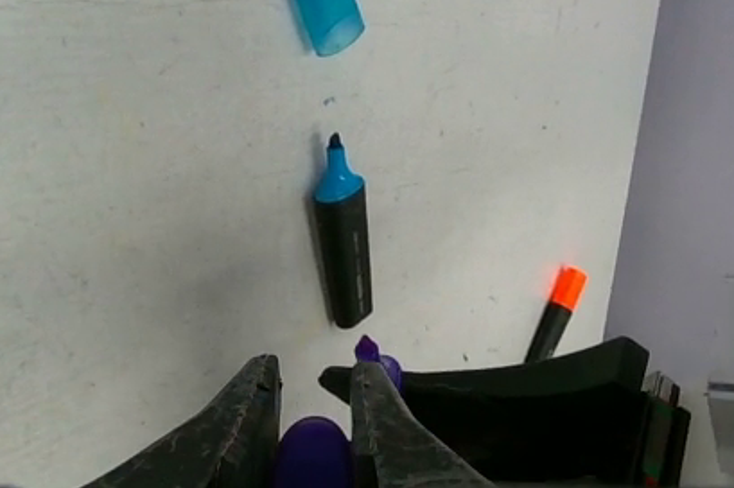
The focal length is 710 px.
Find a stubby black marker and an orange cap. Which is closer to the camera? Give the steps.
Stubby black marker: at (341, 192), depth ≈ 31.3 cm
Orange cap: at (573, 280), depth ≈ 56.9 cm
Comparison: 31.3 < 56.9
Closer to the camera: stubby black marker
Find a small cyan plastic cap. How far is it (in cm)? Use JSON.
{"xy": [329, 13], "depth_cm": 27.9}
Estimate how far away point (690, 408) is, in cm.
21.9
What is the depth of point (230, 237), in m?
0.290
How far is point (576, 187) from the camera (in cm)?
55.6
